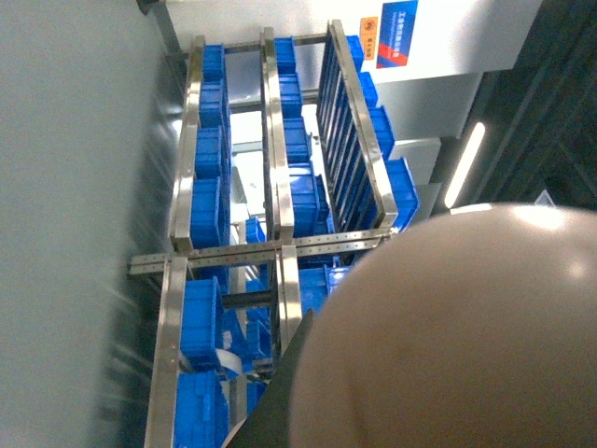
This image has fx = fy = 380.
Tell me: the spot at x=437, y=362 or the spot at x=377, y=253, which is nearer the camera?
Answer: spot at x=437, y=362
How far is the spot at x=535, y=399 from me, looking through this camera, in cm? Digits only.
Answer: 5.3
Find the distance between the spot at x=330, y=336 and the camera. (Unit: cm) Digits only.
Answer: 7.4
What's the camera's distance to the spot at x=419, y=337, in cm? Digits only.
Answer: 6.2
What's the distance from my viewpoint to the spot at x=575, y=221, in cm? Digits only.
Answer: 6.8
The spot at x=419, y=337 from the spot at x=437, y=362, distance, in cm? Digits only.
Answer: 0.5
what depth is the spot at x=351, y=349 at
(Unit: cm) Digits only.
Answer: 6.9
